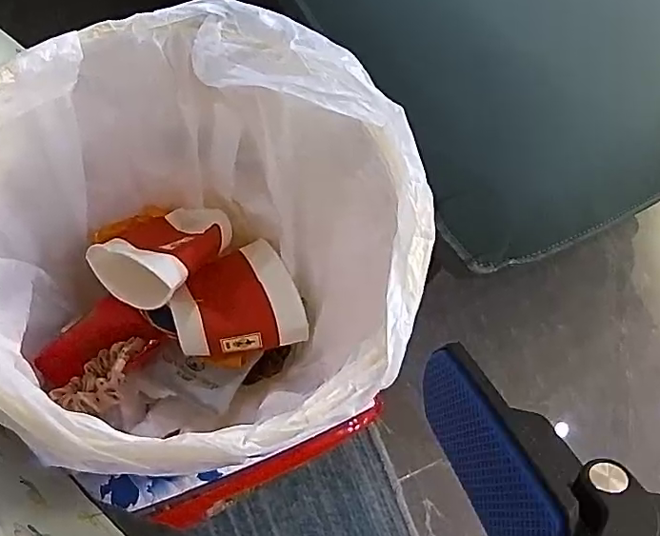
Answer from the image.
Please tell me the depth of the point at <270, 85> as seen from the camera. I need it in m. 0.306 m
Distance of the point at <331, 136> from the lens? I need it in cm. 31.4 cm
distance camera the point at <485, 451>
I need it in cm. 9.8 cm
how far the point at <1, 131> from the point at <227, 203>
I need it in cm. 17.2 cm
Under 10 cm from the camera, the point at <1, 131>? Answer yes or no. No
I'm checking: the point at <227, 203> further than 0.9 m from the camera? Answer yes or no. No
